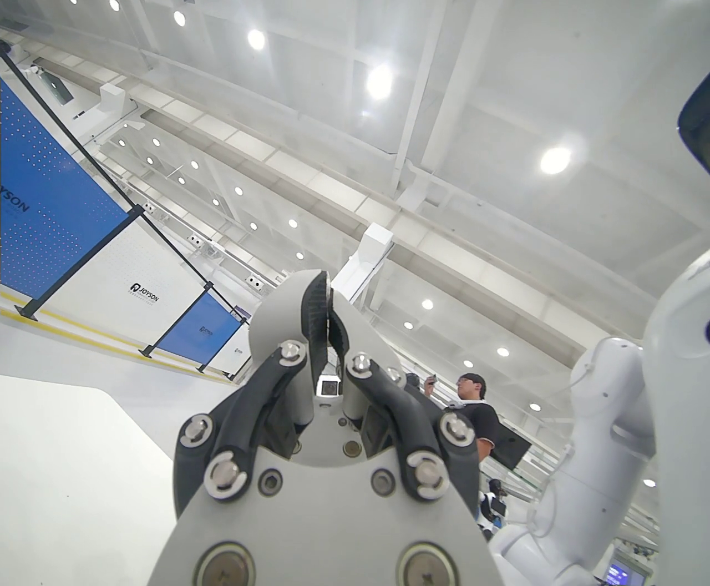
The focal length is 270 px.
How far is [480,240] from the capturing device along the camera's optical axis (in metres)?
7.37

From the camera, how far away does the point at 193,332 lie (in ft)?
12.07

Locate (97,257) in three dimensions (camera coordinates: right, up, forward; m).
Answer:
(-1.933, 0.316, 2.057)

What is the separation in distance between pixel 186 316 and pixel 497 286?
7.20m

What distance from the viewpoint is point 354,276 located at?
719.6cm

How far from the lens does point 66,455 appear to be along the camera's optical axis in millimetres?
340

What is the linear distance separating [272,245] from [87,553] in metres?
10.22

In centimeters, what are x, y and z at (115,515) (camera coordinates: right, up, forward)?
(-29.3, -29.1, 31.9)

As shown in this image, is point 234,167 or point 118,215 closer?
point 118,215

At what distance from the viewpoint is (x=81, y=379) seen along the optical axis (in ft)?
5.46

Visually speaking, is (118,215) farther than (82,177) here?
Yes

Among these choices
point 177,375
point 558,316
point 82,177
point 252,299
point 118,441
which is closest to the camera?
point 118,441

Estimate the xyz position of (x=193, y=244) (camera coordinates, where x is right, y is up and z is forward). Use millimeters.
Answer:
(-4855, 1744, 8933)

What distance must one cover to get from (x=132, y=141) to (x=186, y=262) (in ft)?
33.60

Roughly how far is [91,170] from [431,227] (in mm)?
7523

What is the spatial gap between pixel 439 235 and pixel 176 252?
22.569ft

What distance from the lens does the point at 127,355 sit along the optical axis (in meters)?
2.61

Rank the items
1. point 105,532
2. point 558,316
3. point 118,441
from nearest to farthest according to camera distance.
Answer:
point 105,532
point 118,441
point 558,316

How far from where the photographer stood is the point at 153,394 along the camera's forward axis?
2.33 meters

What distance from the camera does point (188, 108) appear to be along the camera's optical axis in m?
9.00

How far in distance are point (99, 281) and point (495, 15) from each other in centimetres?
624.0

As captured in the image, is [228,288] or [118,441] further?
[228,288]

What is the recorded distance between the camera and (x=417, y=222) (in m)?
7.78
